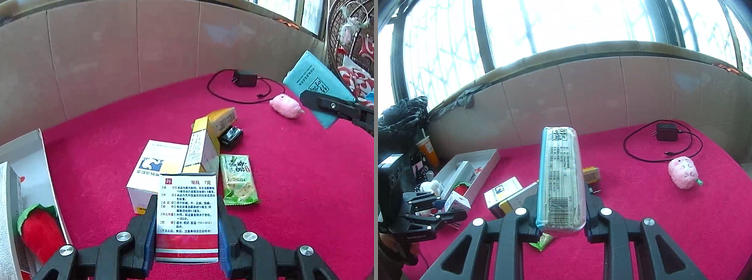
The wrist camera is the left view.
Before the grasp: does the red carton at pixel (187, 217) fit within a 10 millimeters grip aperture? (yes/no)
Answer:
no
